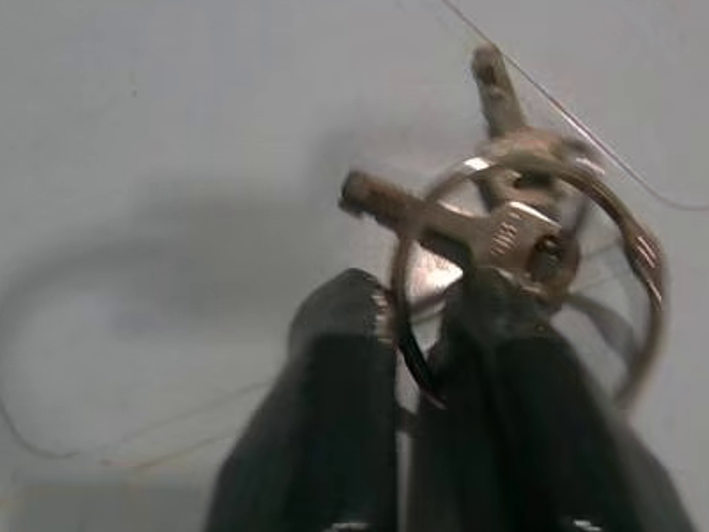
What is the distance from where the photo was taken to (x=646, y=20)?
0.568 feet

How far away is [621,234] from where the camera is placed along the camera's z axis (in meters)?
0.145

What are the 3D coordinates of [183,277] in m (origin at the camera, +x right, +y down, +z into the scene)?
(-0.027, 0.002, 0.115)

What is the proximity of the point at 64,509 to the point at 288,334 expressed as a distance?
0.039 m

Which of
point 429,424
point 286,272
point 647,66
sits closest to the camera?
point 429,424

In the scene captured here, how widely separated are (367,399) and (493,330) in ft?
0.065

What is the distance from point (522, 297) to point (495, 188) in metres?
0.044

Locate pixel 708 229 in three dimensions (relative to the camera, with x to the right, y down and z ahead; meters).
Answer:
(0.065, -0.007, 0.134)

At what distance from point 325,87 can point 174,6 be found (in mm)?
40

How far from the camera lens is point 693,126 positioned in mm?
151

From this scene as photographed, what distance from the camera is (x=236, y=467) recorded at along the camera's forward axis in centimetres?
6.8

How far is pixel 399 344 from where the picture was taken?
0.300 feet

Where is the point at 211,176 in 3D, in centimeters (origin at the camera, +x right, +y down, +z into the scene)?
(-2.5, -1.6, 12.7)

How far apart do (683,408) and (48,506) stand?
0.093 meters

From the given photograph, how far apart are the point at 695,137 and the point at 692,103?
0.035 ft

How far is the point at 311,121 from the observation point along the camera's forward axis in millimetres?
137

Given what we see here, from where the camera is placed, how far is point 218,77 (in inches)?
5.60

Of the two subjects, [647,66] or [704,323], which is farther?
[647,66]

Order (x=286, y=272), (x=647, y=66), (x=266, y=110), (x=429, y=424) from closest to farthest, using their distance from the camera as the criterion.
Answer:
1. (x=429, y=424)
2. (x=286, y=272)
3. (x=266, y=110)
4. (x=647, y=66)

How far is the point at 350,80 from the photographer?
0.473 feet

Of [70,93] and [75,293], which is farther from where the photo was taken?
[70,93]

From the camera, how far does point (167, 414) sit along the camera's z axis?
102 millimetres

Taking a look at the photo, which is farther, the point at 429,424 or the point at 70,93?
the point at 70,93
